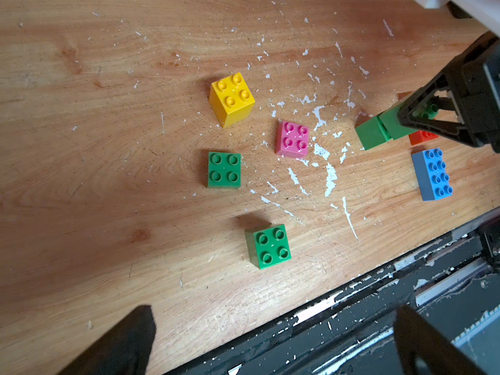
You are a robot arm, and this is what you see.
Before I do anything, I need to know how wide the pink cube at pixel (293, 135) is. Answer in a sentence.
It measures about 3.5 cm.

